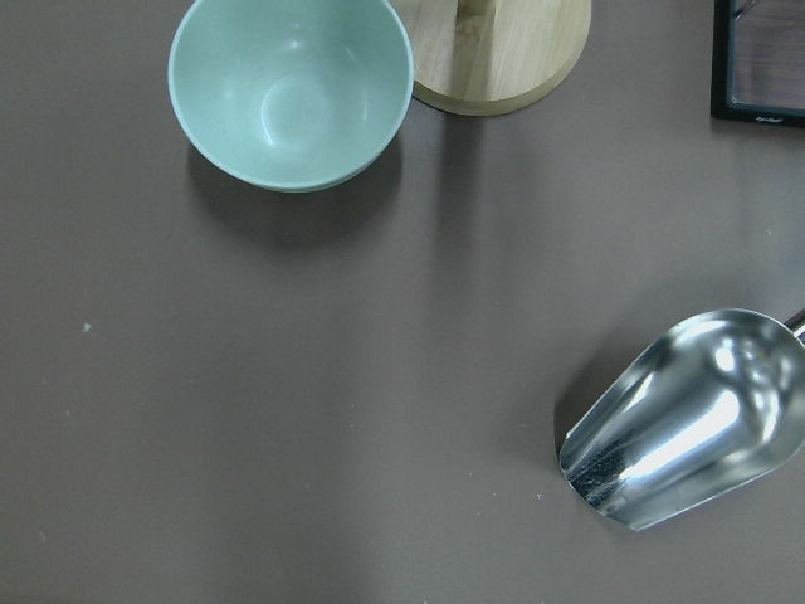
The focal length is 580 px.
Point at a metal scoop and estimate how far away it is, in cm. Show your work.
Position in the image: (702, 415)
Opposite edges: (659, 337), (727, 490)
Size in the image = √((727 − 659)² + (490 − 337)²) = 167 px
Real size ≈ 9.4 cm
Depth = focal length × real size ÷ size in the image = 580 × 9.4 ÷ 167 = 32.6 cm
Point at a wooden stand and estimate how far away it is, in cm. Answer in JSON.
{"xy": [491, 57], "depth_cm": 37.1}
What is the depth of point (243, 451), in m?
0.351
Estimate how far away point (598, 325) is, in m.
0.364
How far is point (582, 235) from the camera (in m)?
0.370
